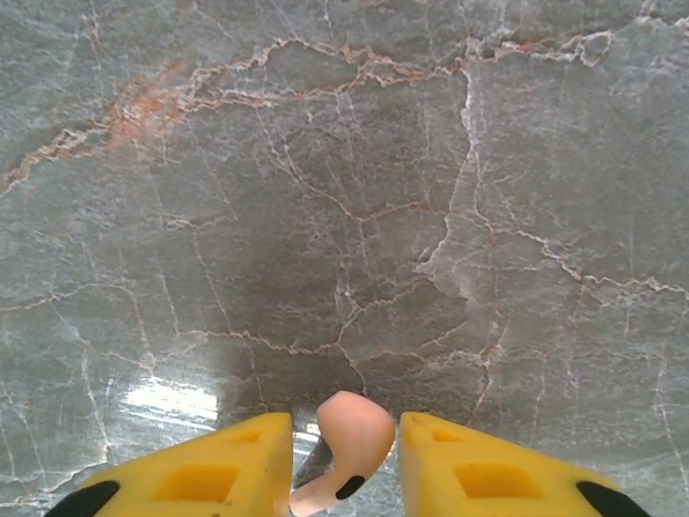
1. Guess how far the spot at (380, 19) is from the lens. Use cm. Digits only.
8.3
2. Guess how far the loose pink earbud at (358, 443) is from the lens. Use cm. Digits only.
8.8
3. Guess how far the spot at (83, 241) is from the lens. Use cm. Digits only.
9.1
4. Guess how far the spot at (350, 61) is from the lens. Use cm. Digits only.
8.4
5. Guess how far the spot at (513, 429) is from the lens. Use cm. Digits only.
10.0
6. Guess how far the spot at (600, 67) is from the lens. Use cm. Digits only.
8.5
